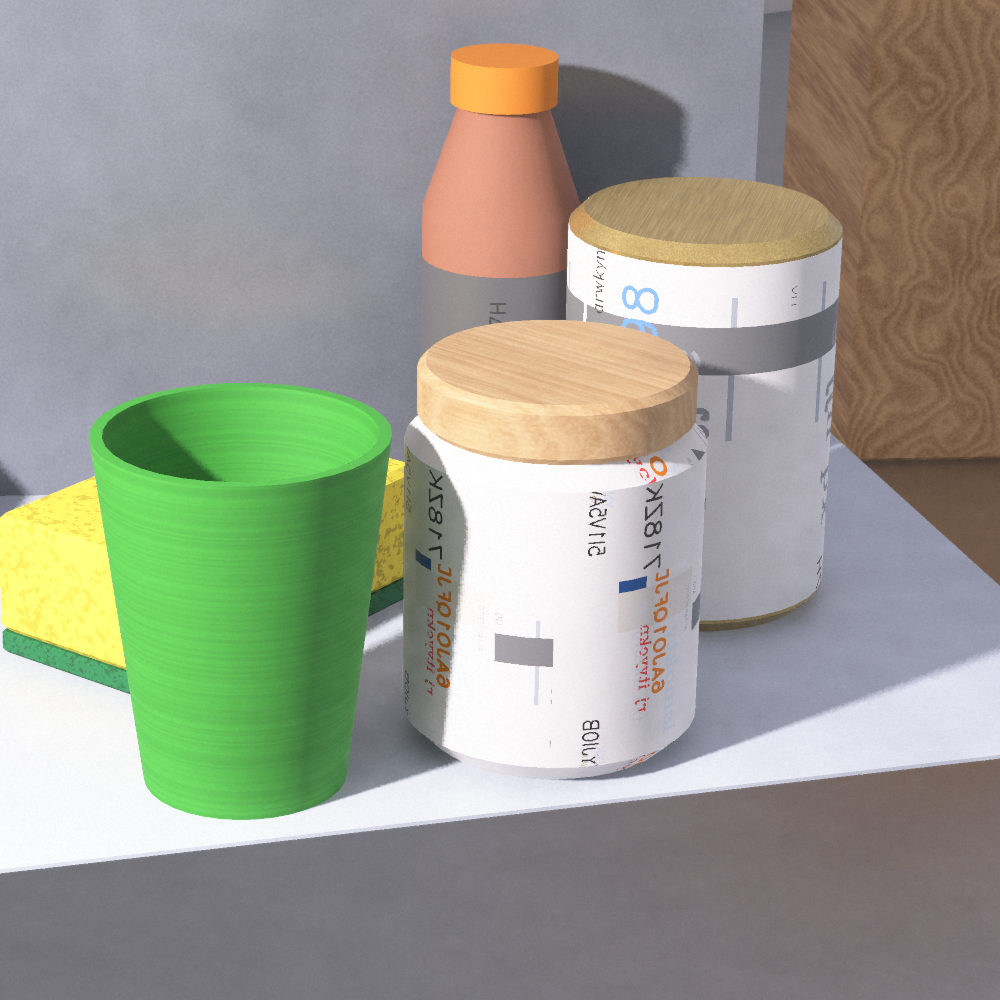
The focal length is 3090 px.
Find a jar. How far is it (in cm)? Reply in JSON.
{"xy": [553, 547], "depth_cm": 72.9}
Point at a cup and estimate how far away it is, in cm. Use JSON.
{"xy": [242, 586], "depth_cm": 70.4}
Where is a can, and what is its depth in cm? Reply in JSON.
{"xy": [749, 352], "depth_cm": 81.1}
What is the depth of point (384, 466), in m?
0.720
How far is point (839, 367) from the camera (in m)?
3.282
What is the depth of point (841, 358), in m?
3.271
